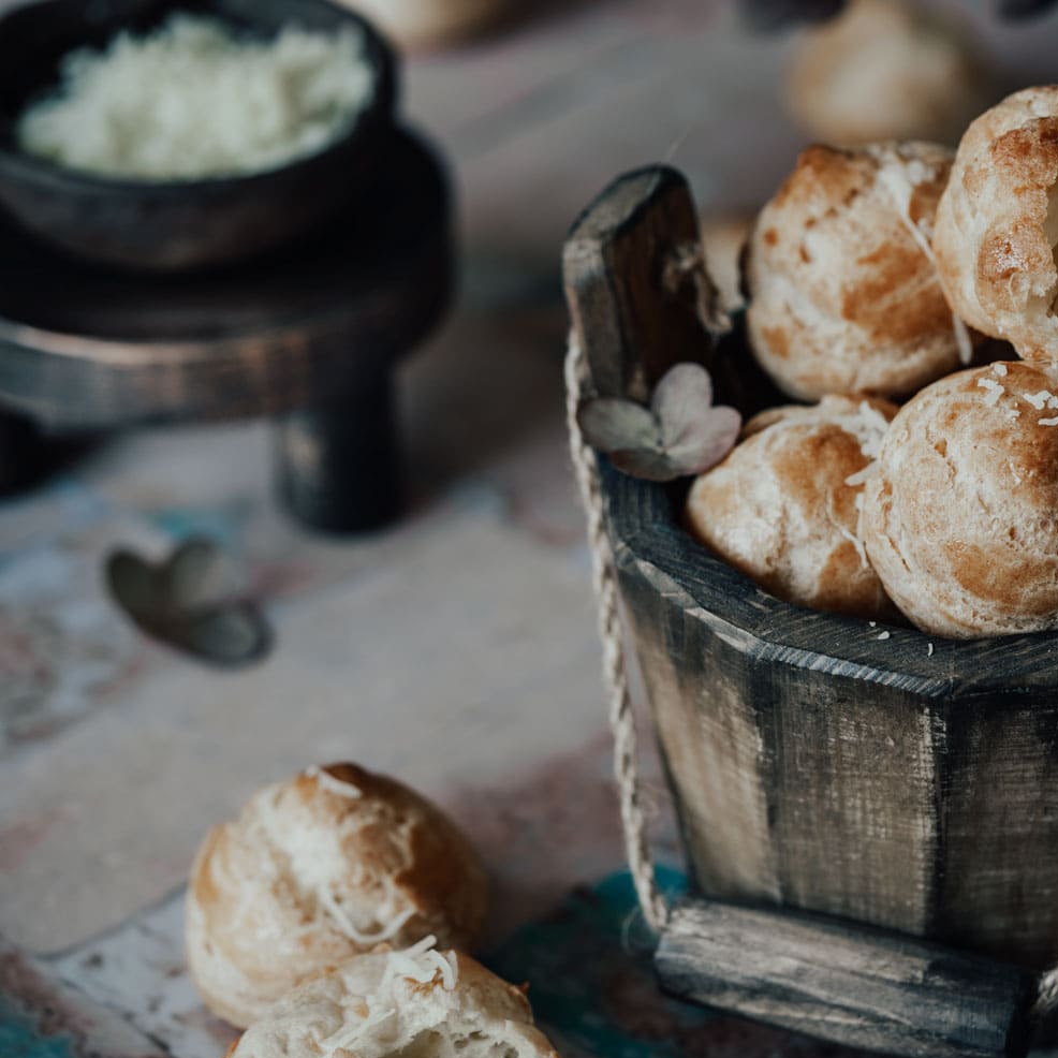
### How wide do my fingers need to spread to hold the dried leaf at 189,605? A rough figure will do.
approximately 0.02 m

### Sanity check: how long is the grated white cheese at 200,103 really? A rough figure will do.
approximately 0.07 m

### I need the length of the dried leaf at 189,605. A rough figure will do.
approximately 0.03 m

